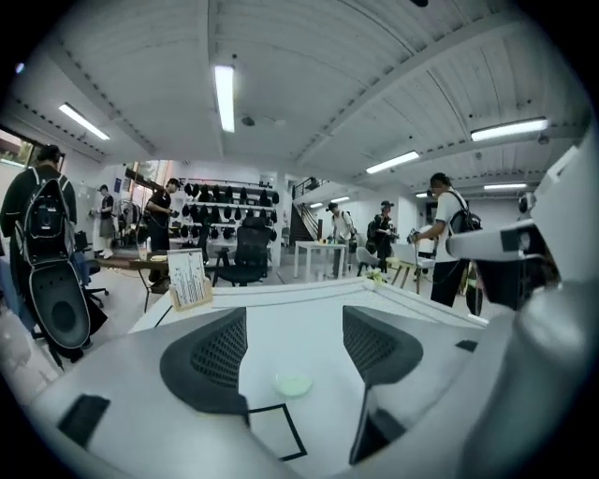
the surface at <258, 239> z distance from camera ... 6.3 ft
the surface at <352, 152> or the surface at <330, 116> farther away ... the surface at <352, 152>
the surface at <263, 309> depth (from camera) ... 1.1 ft
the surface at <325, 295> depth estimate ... 1.4 ft
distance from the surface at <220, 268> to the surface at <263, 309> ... 5.3 ft
